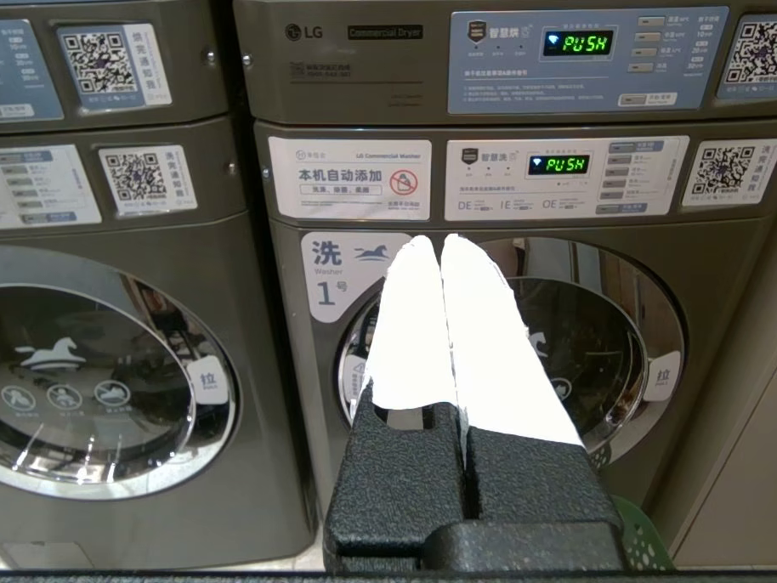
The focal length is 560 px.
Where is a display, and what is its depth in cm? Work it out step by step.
Location: (566, 42)
Opposite edges: (543, 42), (612, 42)
Size in pixels = 612 - 543 = 69 px
Actual size ≈ 6.9 cm
Distance from the camera = focal length * actual size / size in pixels = 560 * 6.9 / 69 = 56.0 cm
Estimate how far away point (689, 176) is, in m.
0.638
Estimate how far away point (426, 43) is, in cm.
54.6
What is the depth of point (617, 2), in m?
0.522
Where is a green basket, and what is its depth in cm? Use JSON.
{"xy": [646, 551], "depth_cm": 90.2}
